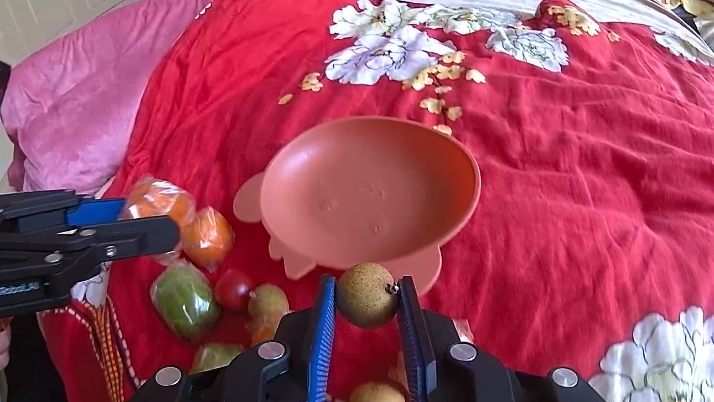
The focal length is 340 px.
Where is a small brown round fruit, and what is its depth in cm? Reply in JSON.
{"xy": [368, 294], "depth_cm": 11.0}
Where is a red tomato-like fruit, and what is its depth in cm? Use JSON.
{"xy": [233, 288], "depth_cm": 20.3}
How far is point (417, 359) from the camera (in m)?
0.072
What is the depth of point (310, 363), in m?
0.071
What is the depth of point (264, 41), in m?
0.422
